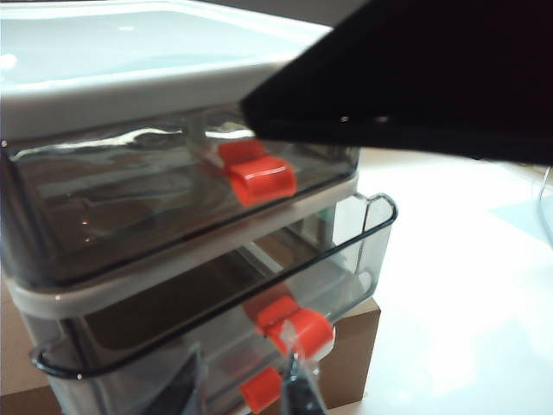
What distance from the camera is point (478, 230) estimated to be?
1.651ft

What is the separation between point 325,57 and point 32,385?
0.218 metres

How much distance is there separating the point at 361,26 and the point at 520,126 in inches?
1.51

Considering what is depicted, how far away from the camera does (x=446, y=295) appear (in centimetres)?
39.8

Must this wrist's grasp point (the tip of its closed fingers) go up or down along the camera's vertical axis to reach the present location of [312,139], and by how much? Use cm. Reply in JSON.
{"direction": "up", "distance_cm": 5.6}

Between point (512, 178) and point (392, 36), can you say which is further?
point (512, 178)

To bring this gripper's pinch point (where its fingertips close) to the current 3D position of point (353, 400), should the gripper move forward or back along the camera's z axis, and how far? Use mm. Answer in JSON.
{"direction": "forward", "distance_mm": 200}

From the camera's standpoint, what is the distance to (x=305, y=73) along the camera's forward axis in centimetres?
9.4

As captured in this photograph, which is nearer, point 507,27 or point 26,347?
point 507,27

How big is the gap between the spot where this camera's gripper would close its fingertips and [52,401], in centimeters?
17.2

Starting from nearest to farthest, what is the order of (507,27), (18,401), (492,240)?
1. (507,27)
2. (18,401)
3. (492,240)

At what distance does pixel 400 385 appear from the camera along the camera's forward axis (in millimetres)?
309

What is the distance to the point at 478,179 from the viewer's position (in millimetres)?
631

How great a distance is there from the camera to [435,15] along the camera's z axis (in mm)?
75

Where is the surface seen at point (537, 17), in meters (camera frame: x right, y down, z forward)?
(0.043, -0.032, 0.066)

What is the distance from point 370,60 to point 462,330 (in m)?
0.340

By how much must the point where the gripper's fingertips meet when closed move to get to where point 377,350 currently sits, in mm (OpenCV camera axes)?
(89, 83, 242)

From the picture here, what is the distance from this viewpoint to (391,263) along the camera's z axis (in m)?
0.439

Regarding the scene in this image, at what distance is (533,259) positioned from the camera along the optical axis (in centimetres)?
45.4

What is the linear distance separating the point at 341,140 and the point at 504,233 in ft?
1.590

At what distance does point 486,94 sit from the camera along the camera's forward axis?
8.0cm

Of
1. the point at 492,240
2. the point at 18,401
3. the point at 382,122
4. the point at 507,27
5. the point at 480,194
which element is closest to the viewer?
the point at 507,27

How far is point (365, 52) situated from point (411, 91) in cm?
1.3

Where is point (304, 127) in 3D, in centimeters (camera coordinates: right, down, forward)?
(0.5, -2.1, 10.1)

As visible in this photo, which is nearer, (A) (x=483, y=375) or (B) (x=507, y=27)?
(B) (x=507, y=27)

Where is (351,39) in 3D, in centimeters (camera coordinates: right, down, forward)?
(1.5, -3.7, 8.5)
